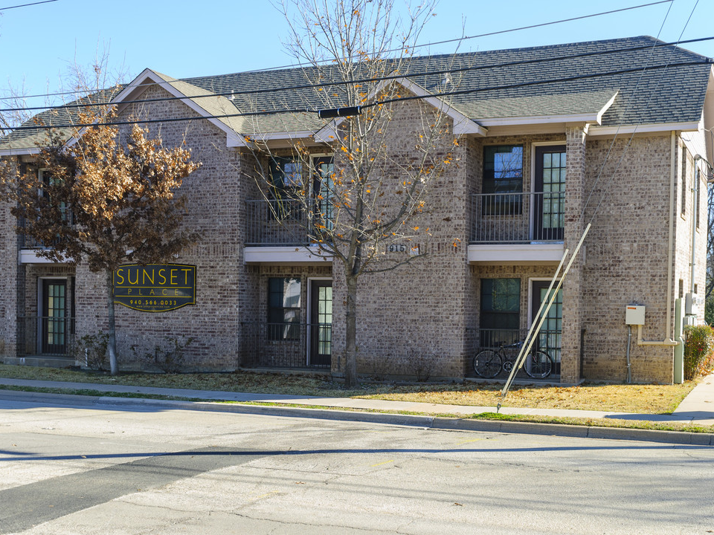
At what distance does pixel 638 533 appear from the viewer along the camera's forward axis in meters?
5.81

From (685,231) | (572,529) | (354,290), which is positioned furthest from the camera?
(685,231)

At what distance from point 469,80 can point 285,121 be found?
5105 millimetres

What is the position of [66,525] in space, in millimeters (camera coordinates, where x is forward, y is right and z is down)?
(5991, -2415, 2149)

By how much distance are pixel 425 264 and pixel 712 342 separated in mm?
8491

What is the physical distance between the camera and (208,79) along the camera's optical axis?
23.7m

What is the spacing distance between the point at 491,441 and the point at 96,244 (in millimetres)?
11159

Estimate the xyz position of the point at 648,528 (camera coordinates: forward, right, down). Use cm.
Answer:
(595, 241, 216)

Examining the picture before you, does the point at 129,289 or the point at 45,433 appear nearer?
the point at 45,433

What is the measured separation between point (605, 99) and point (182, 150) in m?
10.1

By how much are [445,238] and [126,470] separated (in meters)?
10.2

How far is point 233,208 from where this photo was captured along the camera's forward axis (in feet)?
60.7

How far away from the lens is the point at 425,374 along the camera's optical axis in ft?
54.7

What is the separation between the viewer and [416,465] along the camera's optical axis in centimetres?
842

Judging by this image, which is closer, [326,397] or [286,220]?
[326,397]

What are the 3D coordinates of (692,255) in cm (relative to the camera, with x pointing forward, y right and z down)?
(1894, 881, -30)

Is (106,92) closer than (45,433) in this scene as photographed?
No

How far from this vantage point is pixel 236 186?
1848 centimetres

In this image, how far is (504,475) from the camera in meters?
7.88

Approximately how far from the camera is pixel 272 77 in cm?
2268

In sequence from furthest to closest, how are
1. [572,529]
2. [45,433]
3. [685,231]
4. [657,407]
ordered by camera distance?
[685,231] → [657,407] → [45,433] → [572,529]

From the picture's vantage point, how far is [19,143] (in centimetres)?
2067

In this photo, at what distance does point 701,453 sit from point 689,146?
35.3ft
